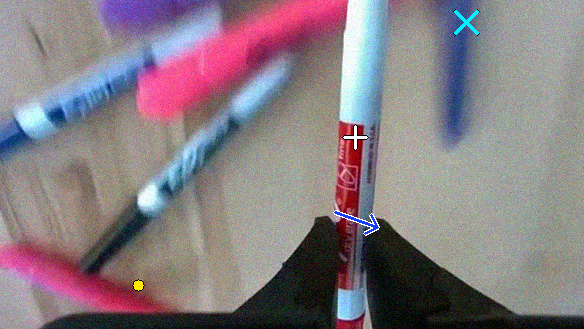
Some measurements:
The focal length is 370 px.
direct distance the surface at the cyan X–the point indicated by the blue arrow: 0.109 meters.
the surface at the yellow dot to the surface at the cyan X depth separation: 0.040 meters.
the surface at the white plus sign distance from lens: 0.083 meters.
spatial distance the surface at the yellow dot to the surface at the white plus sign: 0.159 meters.
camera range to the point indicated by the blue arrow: 0.096 meters.
